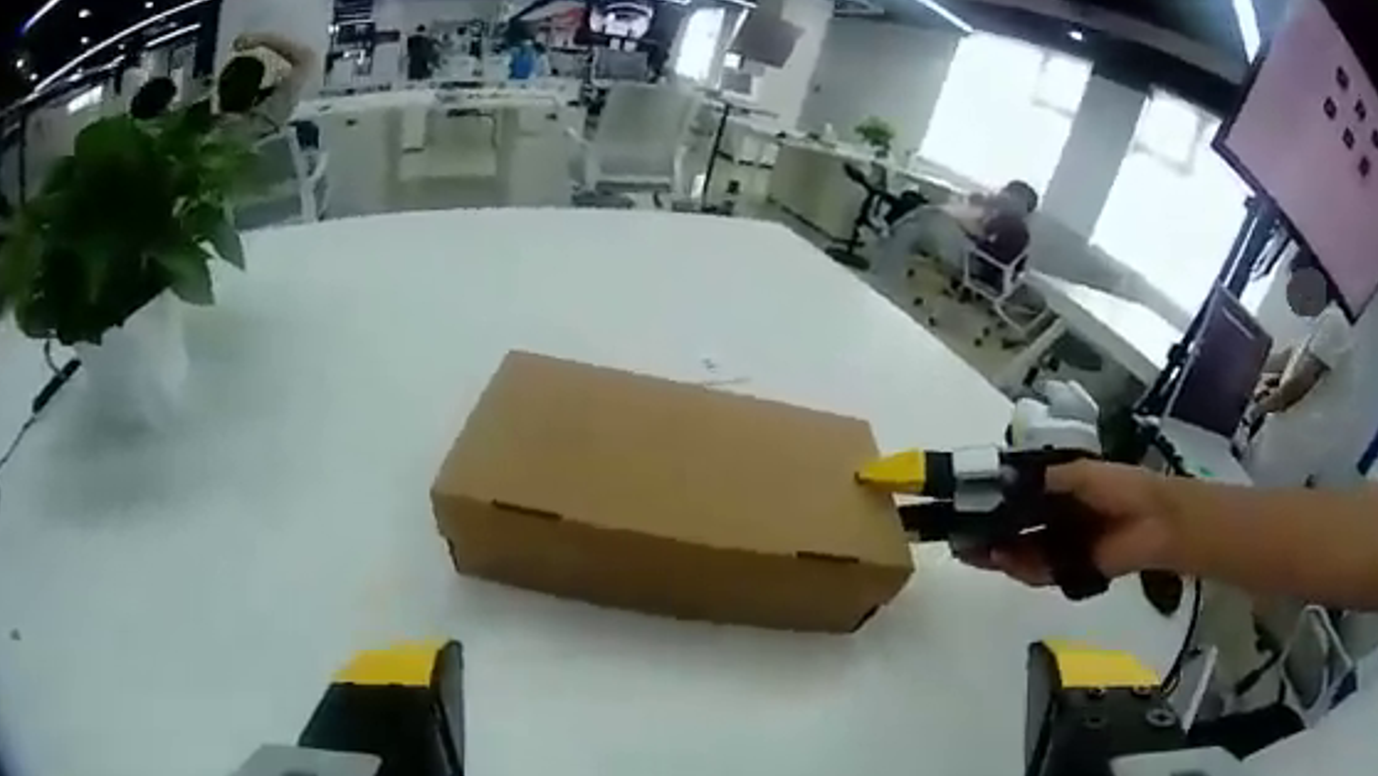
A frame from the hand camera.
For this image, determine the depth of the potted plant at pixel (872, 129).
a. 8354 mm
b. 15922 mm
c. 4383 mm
c
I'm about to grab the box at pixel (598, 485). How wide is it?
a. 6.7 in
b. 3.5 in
a
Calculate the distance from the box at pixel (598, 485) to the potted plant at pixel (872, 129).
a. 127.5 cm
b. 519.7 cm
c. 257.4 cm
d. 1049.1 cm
b
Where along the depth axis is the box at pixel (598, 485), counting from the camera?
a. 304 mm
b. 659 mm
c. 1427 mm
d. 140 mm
a
